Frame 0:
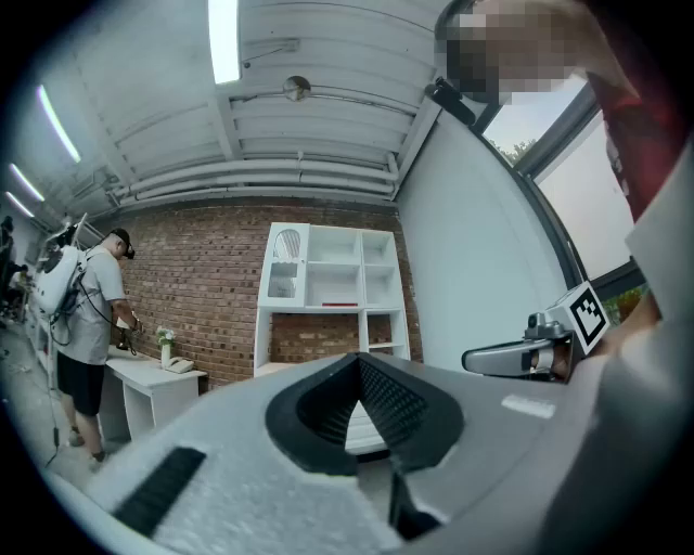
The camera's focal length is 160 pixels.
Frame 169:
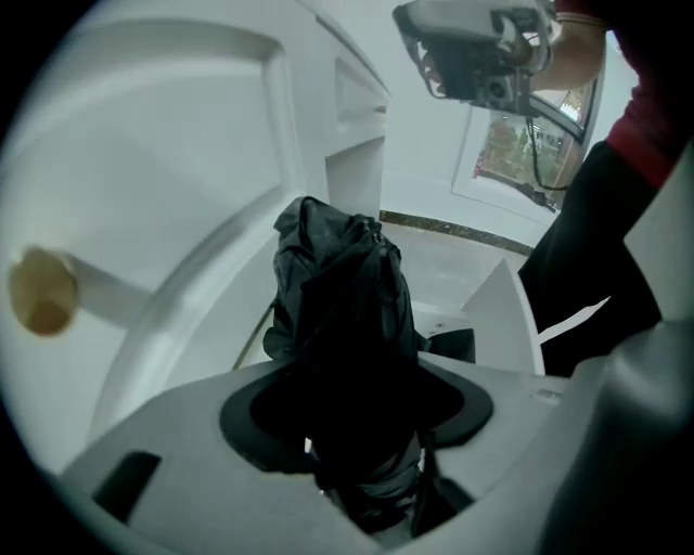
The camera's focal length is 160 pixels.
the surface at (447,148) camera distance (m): 0.7
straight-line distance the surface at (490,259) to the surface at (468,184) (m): 0.6
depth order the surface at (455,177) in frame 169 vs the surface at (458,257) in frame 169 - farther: surface at (458,257) in frame 169
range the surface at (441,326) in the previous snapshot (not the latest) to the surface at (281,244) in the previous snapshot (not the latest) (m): 1.4
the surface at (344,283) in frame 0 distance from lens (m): 1.4
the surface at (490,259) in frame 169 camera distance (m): 0.9
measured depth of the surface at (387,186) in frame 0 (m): 1.6
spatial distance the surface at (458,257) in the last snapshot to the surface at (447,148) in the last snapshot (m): 0.7
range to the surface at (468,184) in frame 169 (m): 0.7
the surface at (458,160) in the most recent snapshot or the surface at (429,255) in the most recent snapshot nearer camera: surface at (458,160) in the most recent snapshot
